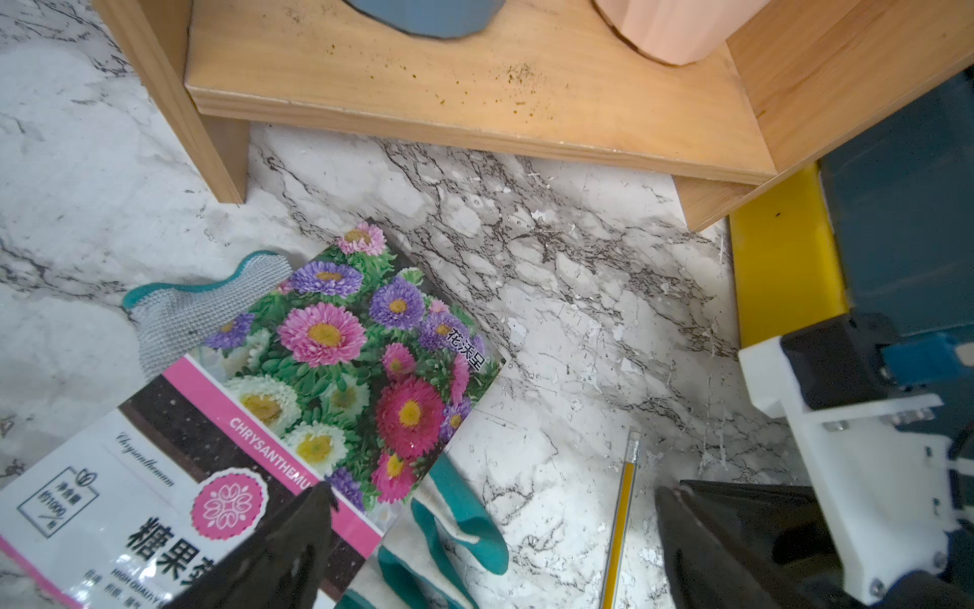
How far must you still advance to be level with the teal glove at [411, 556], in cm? 2.6 centimeters
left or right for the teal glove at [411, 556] left
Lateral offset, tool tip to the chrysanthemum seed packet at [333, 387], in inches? 2.9 inches left
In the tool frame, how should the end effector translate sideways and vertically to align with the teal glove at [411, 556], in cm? 3.6 centimeters left, then 7.1 centimeters down
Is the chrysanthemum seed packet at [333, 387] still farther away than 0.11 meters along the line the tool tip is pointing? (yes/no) no
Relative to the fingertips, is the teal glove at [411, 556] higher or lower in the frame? lower
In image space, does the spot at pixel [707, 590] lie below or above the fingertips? below
